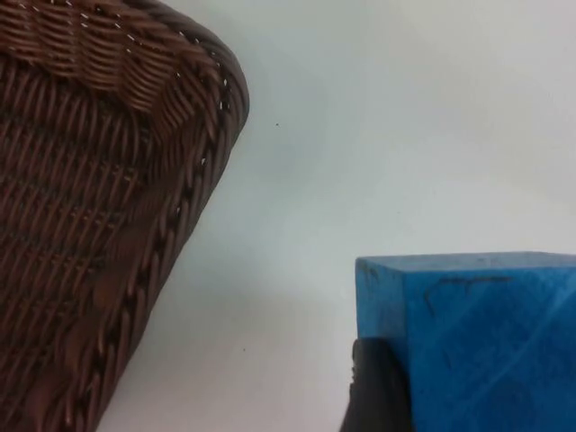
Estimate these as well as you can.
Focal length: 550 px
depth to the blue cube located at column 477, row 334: 3.9 inches.
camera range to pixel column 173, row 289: 10.3 inches.
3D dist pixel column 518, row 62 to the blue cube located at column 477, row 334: 9.7 inches.
